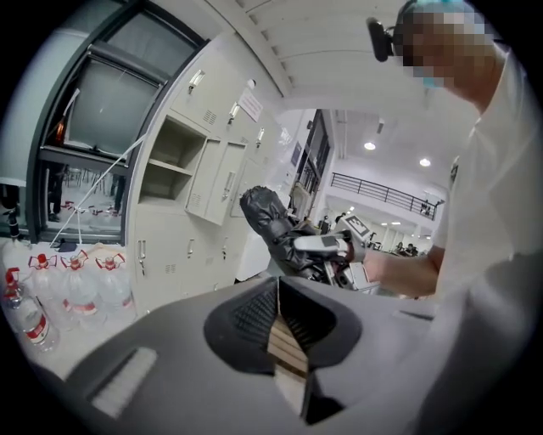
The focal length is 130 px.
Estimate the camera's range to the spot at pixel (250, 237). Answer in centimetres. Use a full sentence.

From the lens, the spot at pixel (250, 237) is about 117.1 cm away.

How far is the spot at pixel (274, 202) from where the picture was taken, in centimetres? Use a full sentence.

The z-distance from the camera to the spot at pixel (274, 202) is 25.1 cm.

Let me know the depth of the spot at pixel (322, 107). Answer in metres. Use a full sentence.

Looking through the camera, the spot at pixel (322, 107) is about 1.379 m away.

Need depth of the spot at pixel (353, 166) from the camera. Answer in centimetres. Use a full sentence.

In this image, the depth of the spot at pixel (353, 166) is roughly 488.6 cm.

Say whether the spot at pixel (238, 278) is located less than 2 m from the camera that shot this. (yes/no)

Yes.

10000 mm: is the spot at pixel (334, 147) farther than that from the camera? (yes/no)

No.

